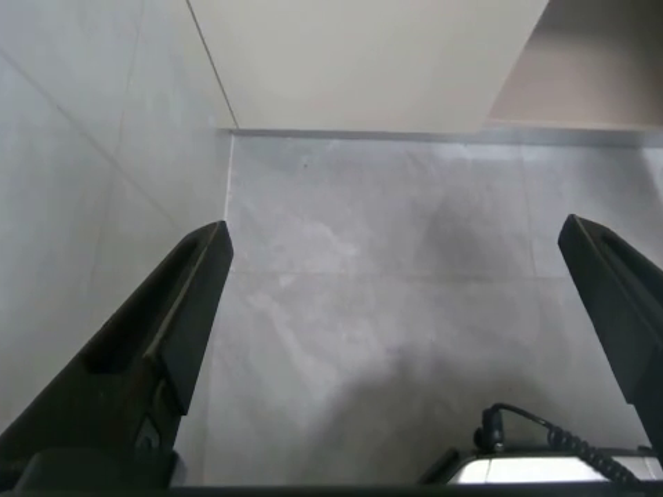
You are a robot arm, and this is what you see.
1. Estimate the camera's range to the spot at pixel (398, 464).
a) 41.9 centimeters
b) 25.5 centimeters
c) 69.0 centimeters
c
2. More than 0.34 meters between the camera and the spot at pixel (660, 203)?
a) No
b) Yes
b
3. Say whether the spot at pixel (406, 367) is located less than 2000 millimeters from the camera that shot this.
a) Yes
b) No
a
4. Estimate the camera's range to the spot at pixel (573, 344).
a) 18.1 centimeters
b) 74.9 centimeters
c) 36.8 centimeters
b
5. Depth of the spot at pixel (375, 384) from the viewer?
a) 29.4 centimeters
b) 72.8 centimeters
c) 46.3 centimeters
b
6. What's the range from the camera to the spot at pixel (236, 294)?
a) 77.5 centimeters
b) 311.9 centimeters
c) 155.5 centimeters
a
